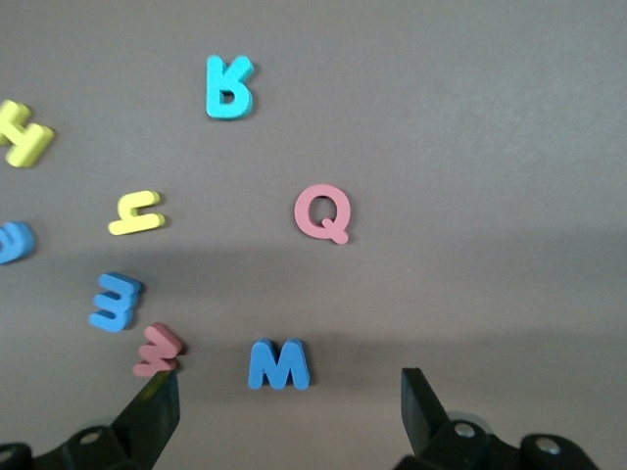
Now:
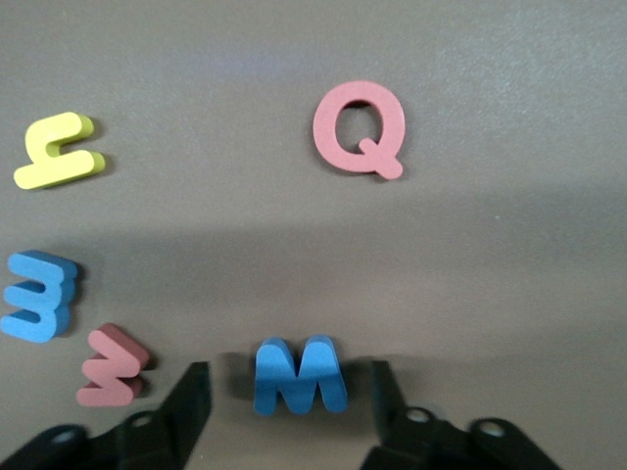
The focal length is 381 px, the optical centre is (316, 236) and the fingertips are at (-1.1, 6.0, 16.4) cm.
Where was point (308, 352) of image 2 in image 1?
[285, 349]
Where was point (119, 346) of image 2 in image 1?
[163, 337]
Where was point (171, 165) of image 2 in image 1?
[205, 225]
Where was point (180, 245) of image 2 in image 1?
[207, 274]
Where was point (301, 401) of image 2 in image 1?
[279, 381]
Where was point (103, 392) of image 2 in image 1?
[151, 367]
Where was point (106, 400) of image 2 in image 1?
[152, 373]
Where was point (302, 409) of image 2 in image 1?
[279, 386]
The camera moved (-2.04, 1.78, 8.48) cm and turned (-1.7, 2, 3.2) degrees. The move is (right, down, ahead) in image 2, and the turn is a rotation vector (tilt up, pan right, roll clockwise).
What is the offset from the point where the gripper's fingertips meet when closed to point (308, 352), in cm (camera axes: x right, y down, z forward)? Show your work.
In image 1: (285, 349)
Lens distortion: small
With the camera's turn undone = (285, 349) rotated by (1.7, -2, -3.2) degrees = (278, 339)
Disparity in x = 278 − 308 = -30 px
Pixels from centre = 278 − 316 = -38 px
Depth = (focal length × move right − pixels from centre × move ahead) / disparity = (381 × (-2.04) − (-38) × 8.48) / (-30) = (-777.24 − (-322.24)) / (-30) = -455 / (-30) = 15.2 cm
Right of the camera = (x − centre x) × depth / focal length = (308 − 316) × 15.2 / 381 = -0.3 cm
Down from the camera = (y − centre y) × depth / focal length = (352 − 236) × 15.2 / 381 = 4.6 cm
From the fingertips = (right, down, depth) − fingertips = (-0.3, 4.6, 15.2) − (-1.1, 6.0, 16.4) = (0.8, -1.4, -1.2) cm
Would the fingertips close on that exact spot? maybe
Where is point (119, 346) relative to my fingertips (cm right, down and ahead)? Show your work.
In image 1: (163, 337)
Lens distortion: small, but there's too little parallax to triangulate reliably
Estimated depth ≈ 15.3 cm
Right of the camera = (x − centre x) × depth / focal length = (119 − 316) × 15.3 / 381 = -7.9 cm
Down from the camera = (y − centre y) × depth / focal length = (346 − 236) × 15.3 / 381 = 4.4 cm
From the fingertips = (right, down, depth) − fingertips = (-7.9, 4.4, 15.3) − (-1.1, 6.0, 16.4) = (-6.8, -1.6, -1.1) cm
Would the fingertips close on that exact spot? no
